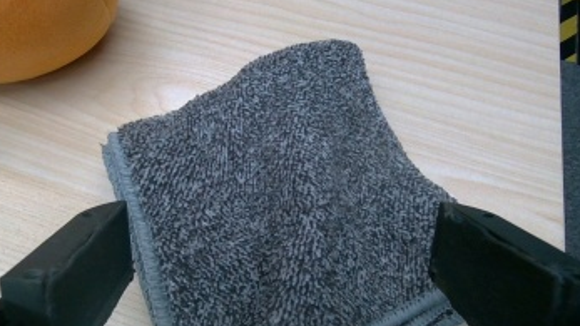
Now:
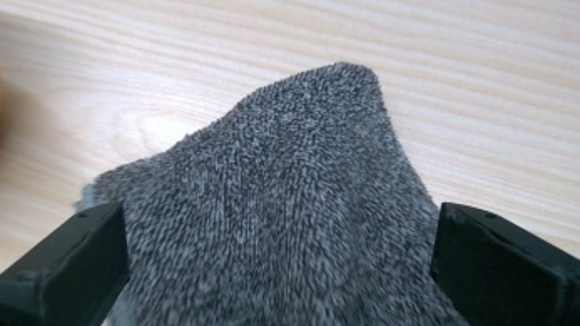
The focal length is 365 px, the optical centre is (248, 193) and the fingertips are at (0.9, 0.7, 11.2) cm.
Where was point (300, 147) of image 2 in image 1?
[292, 101]
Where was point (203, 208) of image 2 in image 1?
[209, 153]
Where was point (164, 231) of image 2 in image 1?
[177, 167]
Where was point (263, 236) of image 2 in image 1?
[260, 176]
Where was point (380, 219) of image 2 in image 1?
[360, 166]
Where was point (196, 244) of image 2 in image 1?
[203, 180]
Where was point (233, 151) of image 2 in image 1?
[236, 105]
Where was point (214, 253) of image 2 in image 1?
[219, 190]
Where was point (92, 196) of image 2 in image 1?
[117, 138]
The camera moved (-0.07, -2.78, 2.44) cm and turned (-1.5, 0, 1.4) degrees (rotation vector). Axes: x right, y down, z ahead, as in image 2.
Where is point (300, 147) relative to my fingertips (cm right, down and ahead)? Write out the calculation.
In image 1: (292, 101)
Lens distortion: small
Corrected for the turn = (292, 101) rotated by (1.5, 0, -1.4) degrees = (290, 90)
Shift in y = 90 - 147 = -57 px
Pixels from centre = 90 - 193 = -103 px
Depth = (focal length · move down - pixels from centre · move ahead) / shift = (365 · (-2.78) - (-103) · 2.44) / (-57) = (-1014.7 - (-251.32)) / (-57) = -763.38 / (-57) = 13.4 cm
Right of the camera = (x - centre x) · depth / focal length = (300 - 248) · 13.4 / 365 = 1.9 cm
Down from the camera = (y - centre y) · depth / focal length = (147 - 193) · 13.4 / 365 = -1.7 cm
Offset = (right, down, depth) - fingertips = (1.9, -1.7, 13.4) - (0.9, 0.7, 11.2) = (1.0, -2.4, 2.2) cm
Between the fingers? no
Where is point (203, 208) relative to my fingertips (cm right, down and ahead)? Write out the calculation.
In image 1: (209, 153)
Lens distortion: small
Corrected for the turn = (209, 153) rotated by (1.5, 0, -1.4) degrees = (208, 144)
Shift in y = 144 - 208 = -64 px
Pixels from centre = 144 - 193 = -49 px
Depth = (focal length · move down - pixels from centre · move ahead) / shift = (365 · (-2.78) - (-49) · 2.44) / (-64) = (-1014.7 - (-119.56)) / (-64) = -895.14 / (-64) = 14.0 cm
Right of the camera = (x - centre x) · depth / focal length = (203 - 248) · 14.0 / 365 = -1.7 cm
Down from the camera = (y - centre y) · depth / focal length = (208 - 193) · 14.0 / 365 = 0.6 cm
Offset = (right, down, depth) - fingertips = (-1.7, 0.6, 14.0) - (0.9, 0.7, 11.2) = (-2.6, -0.1, 2.8) cm
Between the fingers? no
